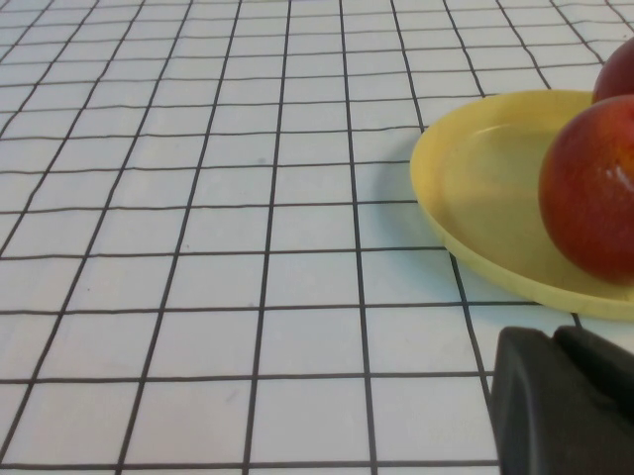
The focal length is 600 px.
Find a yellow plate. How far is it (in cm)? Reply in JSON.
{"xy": [476, 160], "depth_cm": 35.6}
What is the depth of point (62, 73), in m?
0.477
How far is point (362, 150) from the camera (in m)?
0.376
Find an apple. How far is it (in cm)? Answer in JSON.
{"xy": [586, 173], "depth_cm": 24.5}
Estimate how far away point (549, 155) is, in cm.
27.0
